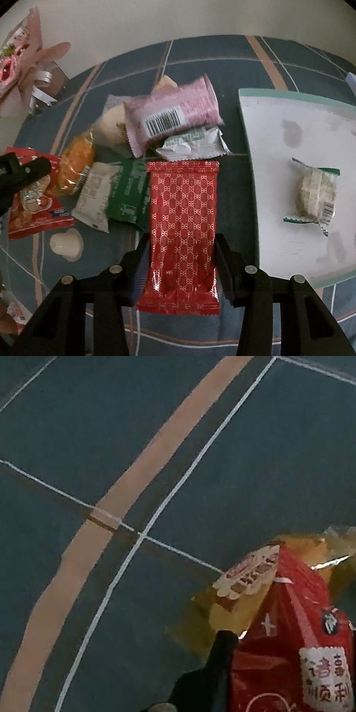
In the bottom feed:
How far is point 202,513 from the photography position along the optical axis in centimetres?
25.4

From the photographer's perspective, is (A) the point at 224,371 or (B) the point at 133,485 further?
(A) the point at 224,371

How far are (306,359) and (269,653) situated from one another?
12.59 inches

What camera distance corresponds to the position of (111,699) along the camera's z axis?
205 millimetres

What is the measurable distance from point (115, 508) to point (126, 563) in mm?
45

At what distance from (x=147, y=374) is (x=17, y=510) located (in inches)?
6.75

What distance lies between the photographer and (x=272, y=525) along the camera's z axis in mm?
242

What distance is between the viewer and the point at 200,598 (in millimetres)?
190

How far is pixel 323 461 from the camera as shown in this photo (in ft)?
0.86

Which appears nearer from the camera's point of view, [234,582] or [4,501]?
[234,582]

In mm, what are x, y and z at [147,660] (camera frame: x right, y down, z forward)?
(-20, 72, 213)

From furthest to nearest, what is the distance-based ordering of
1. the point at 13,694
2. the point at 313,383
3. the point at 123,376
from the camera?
1. the point at 123,376
2. the point at 313,383
3. the point at 13,694

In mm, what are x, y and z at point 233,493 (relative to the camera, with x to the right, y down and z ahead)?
(38, -27, 258)

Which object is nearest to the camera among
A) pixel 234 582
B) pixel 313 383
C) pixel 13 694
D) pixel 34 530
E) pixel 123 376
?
pixel 234 582

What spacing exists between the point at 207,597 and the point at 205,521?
0.07m

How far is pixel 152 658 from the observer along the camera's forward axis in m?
0.21

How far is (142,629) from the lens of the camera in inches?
8.74

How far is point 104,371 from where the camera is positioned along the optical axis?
35.4 centimetres

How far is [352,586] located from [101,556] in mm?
163

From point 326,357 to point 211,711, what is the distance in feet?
1.16

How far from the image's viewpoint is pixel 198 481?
268mm

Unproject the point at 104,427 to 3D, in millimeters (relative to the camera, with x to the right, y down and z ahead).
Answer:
(-66, -88, 311)

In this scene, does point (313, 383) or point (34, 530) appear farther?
point (313, 383)
